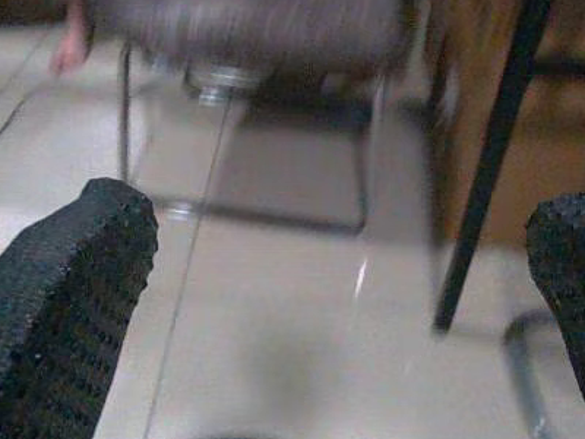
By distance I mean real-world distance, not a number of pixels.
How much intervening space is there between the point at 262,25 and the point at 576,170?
19.39 inches

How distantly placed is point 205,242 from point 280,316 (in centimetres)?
19.8

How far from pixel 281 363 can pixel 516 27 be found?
56.9 cm

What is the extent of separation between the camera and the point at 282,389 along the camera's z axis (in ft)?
2.844

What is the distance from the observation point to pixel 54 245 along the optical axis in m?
0.074

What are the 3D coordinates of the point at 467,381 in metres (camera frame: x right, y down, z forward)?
(0.251, 0.231, 0.864)

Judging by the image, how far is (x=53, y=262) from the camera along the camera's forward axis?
7.0cm

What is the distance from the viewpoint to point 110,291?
82 mm

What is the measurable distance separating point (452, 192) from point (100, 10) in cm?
59.8

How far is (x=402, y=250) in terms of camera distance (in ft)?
3.309

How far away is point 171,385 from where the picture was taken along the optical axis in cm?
87.7

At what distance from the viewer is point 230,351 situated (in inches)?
35.64

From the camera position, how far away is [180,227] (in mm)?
1055

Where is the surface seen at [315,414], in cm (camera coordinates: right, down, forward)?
(3.2, 26.9, 84.4)

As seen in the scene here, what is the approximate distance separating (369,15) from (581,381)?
0.742 metres

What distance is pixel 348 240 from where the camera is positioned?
3.361 feet

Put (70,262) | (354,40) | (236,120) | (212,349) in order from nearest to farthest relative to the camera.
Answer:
(70,262) < (354,40) < (212,349) < (236,120)

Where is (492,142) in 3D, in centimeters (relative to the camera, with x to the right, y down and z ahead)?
(23.2, -8.9, 67.1)

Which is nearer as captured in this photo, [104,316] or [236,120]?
[104,316]

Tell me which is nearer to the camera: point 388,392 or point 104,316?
point 104,316

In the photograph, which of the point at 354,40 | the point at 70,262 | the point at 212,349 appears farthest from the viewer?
the point at 212,349

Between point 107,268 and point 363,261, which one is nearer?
point 107,268

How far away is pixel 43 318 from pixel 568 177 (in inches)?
35.12
